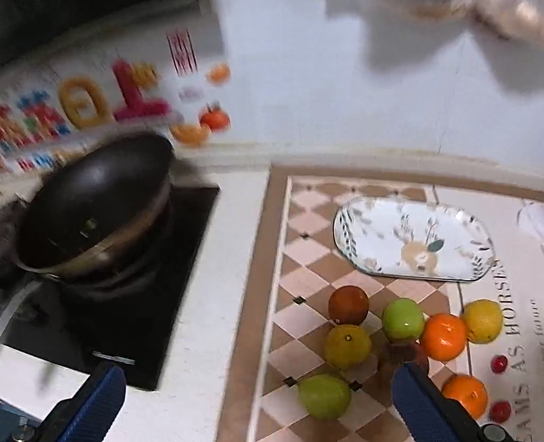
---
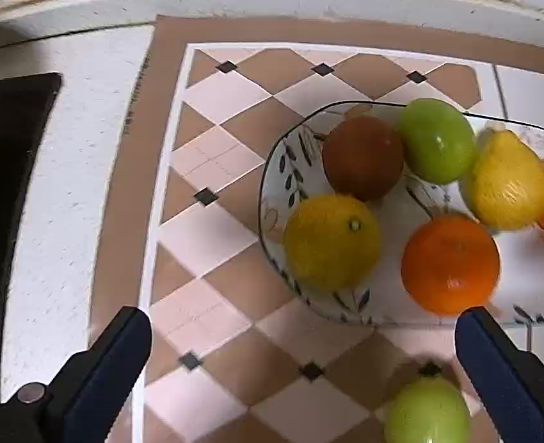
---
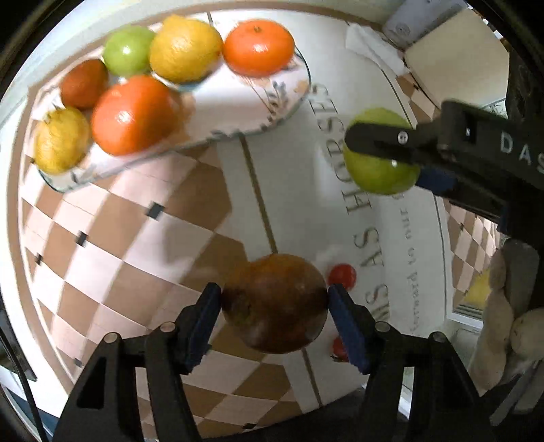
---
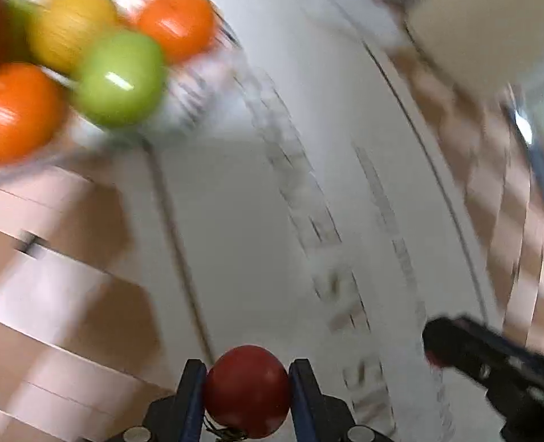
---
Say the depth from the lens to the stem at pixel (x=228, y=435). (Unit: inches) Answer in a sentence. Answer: The stem at pixel (x=228, y=435) sits about 3.8 in away.
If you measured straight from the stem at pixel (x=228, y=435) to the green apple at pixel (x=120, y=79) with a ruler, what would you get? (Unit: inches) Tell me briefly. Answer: Straight line: 6.5 in.
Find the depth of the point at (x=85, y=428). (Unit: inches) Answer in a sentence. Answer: The point at (x=85, y=428) sits about 5.6 in away.
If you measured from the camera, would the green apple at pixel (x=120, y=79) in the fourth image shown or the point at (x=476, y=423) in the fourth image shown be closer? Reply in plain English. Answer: Closer: the green apple at pixel (x=120, y=79) in the fourth image shown
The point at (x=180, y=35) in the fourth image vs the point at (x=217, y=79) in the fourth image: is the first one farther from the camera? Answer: No
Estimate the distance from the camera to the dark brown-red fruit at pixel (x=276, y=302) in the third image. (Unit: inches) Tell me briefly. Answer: Around 3.6 in.
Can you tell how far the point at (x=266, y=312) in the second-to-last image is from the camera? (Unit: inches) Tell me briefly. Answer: Around 3.6 in.
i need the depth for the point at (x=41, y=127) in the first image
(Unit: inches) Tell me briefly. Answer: Looks like 25.1 in.
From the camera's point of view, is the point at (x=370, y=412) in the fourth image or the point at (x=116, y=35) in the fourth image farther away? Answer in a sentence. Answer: I'd go with the point at (x=370, y=412) in the fourth image.
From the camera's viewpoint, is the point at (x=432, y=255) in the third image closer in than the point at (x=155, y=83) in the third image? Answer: No
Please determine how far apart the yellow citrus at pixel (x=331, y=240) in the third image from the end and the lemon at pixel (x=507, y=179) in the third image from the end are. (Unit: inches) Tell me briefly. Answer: approx 4.8 in
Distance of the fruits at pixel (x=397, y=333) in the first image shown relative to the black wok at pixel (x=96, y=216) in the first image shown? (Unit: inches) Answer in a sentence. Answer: The distance is about 21.2 in.
